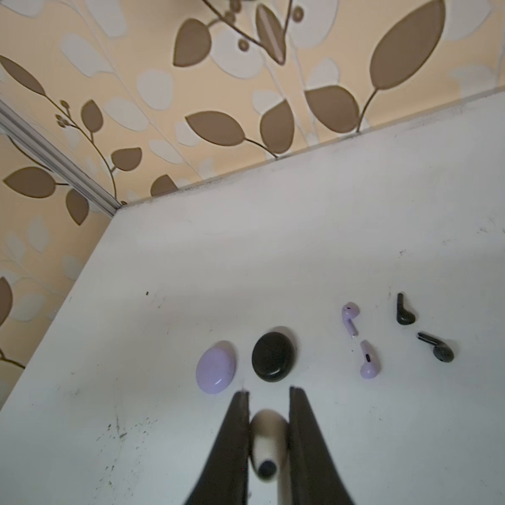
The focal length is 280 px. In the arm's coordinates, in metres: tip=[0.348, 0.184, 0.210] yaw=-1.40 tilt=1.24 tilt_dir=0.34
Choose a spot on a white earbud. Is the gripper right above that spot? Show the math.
White earbud: pixel (264, 441)
Spot straight below the gripper: (377, 469)
Error right in the image ≈ 0.007 m, ignoring height (the point only appears left of the landing spot because of the viewpoint)
Error up in the image ≈ -0.012 m, ignoring height (the point only appears above the landing spot because of the viewpoint)
Image right, in the arm's axes = (cos(yaw), sin(yaw)) = (cos(-1.40), sin(-1.40)) = (0.170, -0.985)
Image up, in the arm's axes = (-sin(yaw), cos(yaw)) = (0.985, 0.170)
Move = error right * image right + error up * image up = 0.007 * (0.170, -0.985) + (-0.012) * (0.985, 0.170) = (-0.011, -0.009) m
Target = tip + move = (0.348, 0.184) + (-0.011, -0.009) = (0.337, 0.175) m
Length of the move = sqrt((-0.011)^2 + (-0.009)^2) = 0.014 m
Lined up (within 0.02 m)? 0.014 < 0.02, so yes
